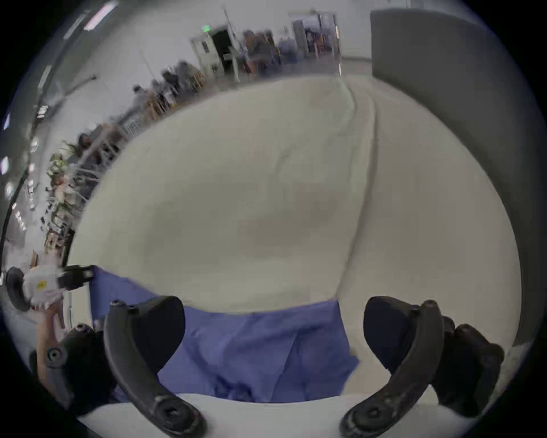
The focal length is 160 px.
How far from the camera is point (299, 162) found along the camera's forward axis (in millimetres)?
298

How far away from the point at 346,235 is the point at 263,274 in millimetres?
125

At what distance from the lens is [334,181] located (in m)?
0.259

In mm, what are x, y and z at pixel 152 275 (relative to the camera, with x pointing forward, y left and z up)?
(241, 230, -106)

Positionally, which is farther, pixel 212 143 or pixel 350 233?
pixel 212 143

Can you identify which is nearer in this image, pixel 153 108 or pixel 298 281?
pixel 298 281

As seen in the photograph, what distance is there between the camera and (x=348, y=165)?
10.65 inches

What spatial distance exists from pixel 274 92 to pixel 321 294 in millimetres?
756

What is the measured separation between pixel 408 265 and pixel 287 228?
185 mm

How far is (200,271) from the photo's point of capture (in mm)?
228

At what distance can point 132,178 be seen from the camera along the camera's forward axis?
46.7 centimetres

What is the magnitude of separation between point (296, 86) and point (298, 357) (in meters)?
0.887

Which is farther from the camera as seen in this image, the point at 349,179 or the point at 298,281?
the point at 349,179

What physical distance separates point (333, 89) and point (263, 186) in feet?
1.955

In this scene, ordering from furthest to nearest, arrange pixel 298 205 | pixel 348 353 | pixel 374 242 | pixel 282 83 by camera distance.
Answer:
pixel 282 83, pixel 298 205, pixel 374 242, pixel 348 353

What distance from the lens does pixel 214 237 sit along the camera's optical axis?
25.2 centimetres

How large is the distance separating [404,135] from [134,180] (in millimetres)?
877

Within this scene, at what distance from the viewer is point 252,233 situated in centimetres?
24.2

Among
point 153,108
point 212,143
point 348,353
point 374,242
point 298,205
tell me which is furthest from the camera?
point 153,108

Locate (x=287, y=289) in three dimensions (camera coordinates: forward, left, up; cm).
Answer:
(19.1, -1.8, -8.9)

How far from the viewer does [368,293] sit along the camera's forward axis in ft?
0.541

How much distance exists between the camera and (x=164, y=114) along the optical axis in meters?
3.246

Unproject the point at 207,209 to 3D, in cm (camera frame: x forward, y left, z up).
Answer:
(28.6, 12.3, 1.8)
